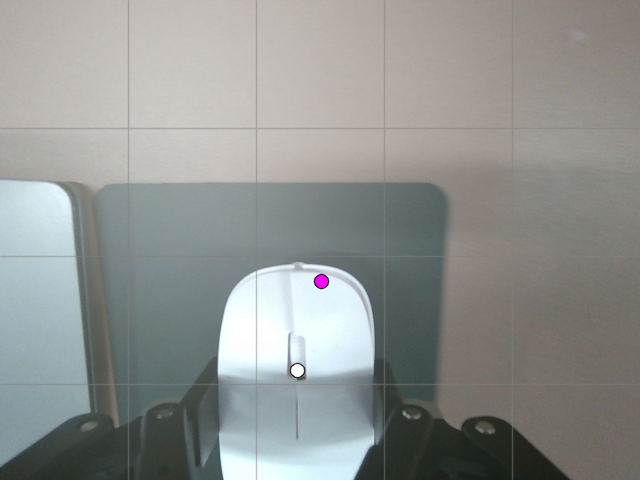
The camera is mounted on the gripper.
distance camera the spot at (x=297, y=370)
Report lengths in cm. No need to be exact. 13 cm
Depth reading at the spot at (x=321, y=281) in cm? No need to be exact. 14 cm
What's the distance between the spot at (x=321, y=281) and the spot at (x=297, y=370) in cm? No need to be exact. 3 cm
